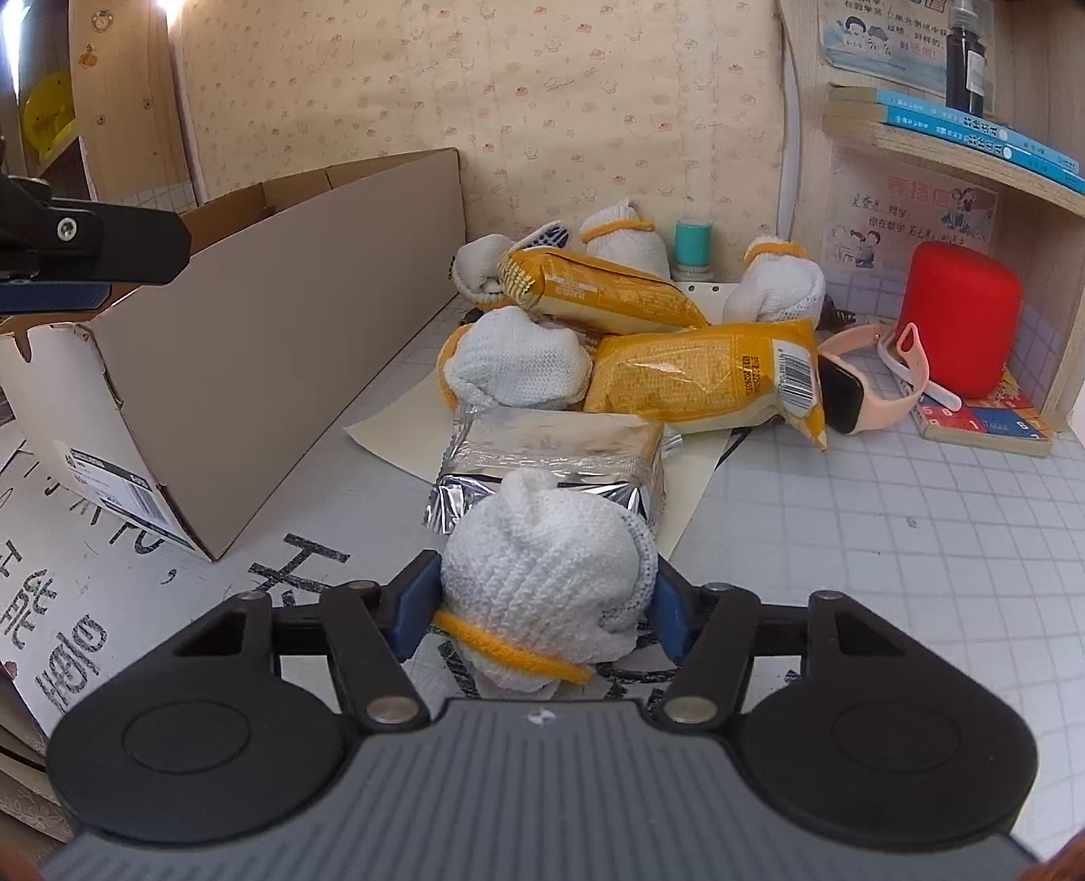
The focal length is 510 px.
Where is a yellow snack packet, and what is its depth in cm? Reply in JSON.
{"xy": [721, 374], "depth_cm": 19.7}
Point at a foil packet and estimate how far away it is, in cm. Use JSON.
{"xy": [604, 454], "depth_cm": 18.3}
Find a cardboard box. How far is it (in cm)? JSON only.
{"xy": [171, 405], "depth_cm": 15.4}
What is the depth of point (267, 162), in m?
0.39
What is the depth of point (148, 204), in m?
0.37
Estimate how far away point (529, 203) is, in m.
0.37
